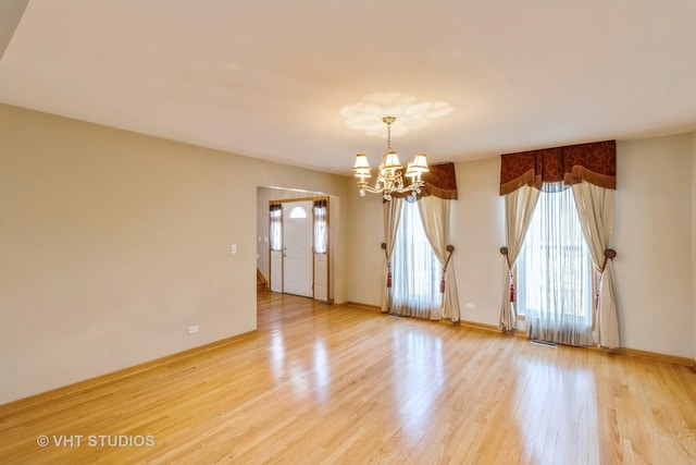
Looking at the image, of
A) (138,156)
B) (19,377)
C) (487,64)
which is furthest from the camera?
(138,156)

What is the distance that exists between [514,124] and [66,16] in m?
3.59

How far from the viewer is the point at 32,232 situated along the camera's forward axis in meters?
2.92

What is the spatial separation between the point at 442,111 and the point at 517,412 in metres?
2.69

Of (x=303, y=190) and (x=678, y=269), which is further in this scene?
(x=303, y=190)

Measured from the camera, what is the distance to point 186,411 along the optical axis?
2824 millimetres

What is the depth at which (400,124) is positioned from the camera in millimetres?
3307

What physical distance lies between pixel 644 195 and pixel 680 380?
205 cm

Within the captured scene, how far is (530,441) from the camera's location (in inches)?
94.7

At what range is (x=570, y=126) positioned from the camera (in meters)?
3.46

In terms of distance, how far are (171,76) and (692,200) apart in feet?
17.4

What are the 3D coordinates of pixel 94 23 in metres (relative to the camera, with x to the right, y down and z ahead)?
(-1.33, -1.09, 1.71)

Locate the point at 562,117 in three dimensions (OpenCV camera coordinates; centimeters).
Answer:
(207, -111, 315)

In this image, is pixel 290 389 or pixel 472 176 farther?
pixel 472 176

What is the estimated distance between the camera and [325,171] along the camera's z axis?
6.04 meters

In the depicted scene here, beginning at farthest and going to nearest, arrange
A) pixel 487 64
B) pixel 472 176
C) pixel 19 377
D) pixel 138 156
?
pixel 472 176 > pixel 138 156 > pixel 19 377 > pixel 487 64

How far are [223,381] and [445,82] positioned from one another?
3435mm

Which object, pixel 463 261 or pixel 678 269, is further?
pixel 463 261

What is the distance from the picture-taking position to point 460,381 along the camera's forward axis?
3.37 meters

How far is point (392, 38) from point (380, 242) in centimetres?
462

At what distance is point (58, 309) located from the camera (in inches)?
121

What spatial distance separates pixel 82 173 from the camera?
320 centimetres

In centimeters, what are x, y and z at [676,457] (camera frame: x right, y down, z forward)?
(224, 153, 222)
